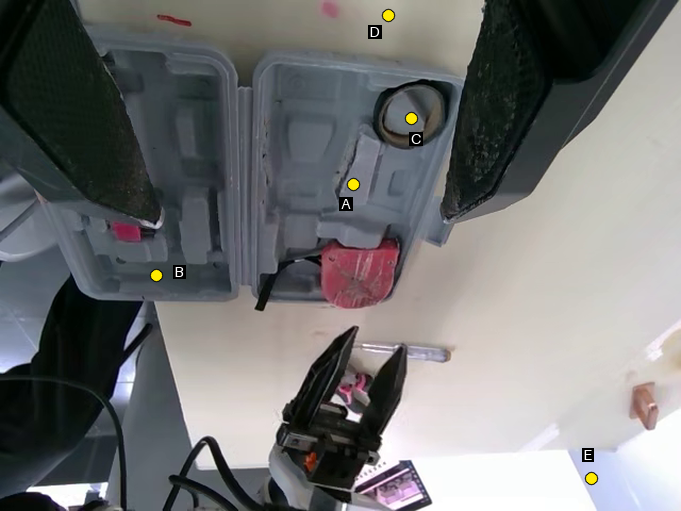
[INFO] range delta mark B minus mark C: 8 centimeters
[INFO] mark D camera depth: 22 centimeters
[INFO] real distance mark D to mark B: 25 centimeters
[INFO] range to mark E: 81 centimeters
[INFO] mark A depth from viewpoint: 28 centimeters
